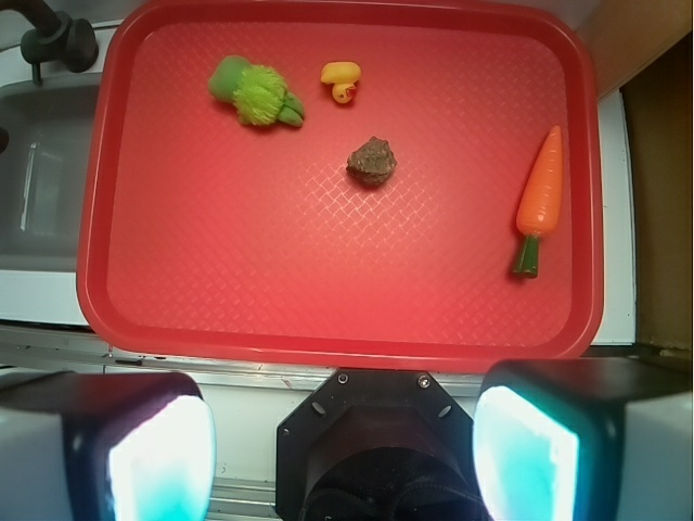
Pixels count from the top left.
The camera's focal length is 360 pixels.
- How far apart, point to point, are the grey faucet @ (49, 37) and the orange toy carrot @ (539, 198) (metres)?
- Just about 0.467 meters.
- how wide the small shiny yellow duck @ (342, 81) is (metres)?
- That'd be about 0.028 meters.
- How far away from the viewer does the green animal @ (255, 91) sit (metres)?
- 0.272 meters or so.
- How far is the orange toy carrot @ (539, 198) from me, looking through this camera (metres)?
- 0.261 meters or so.
